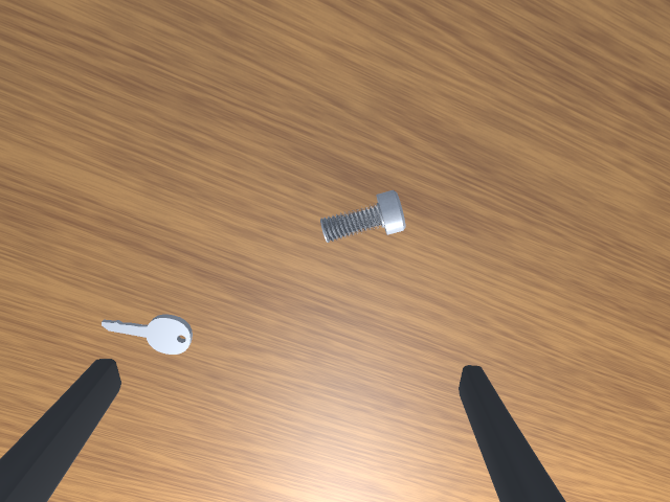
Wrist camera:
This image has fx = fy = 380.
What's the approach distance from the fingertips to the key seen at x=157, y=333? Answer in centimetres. The key seen at x=157, y=333: 5.3 centimetres.
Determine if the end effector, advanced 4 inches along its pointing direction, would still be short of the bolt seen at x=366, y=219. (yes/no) No
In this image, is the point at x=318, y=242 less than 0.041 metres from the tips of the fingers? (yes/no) No
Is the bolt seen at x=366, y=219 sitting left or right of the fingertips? Pretty sure it's right.
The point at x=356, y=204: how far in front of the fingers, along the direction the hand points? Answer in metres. 0.058 metres or so.
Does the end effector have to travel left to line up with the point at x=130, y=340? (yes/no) Yes
